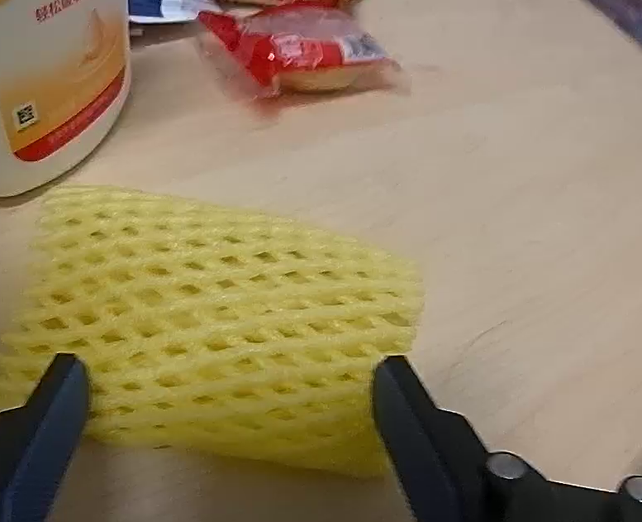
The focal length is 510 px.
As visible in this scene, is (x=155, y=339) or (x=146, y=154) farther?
(x=146, y=154)

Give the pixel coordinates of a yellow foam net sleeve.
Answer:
(217, 315)

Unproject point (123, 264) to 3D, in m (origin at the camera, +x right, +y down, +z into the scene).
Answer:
(-0.047, 0.001, 0.116)

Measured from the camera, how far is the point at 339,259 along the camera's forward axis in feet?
0.44

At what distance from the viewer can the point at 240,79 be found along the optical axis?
204 millimetres

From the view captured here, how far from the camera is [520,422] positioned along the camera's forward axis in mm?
142

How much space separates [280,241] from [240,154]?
6.0cm

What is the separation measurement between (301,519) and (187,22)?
0.22m

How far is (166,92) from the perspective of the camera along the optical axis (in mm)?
190

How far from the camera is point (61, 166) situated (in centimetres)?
15.0

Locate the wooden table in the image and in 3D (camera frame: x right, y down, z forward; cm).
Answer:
(556, 183), at (10.8, -3.3, 21.2)

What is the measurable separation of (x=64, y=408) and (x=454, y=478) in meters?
0.07

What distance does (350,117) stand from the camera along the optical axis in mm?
204

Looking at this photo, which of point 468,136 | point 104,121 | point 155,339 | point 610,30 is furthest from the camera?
point 610,30

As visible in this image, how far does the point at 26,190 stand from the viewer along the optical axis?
0.14 m

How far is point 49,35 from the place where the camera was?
0.371 ft

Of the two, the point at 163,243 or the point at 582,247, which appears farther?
the point at 582,247

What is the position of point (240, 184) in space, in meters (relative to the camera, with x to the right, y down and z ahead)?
(-0.027, -0.026, 0.170)
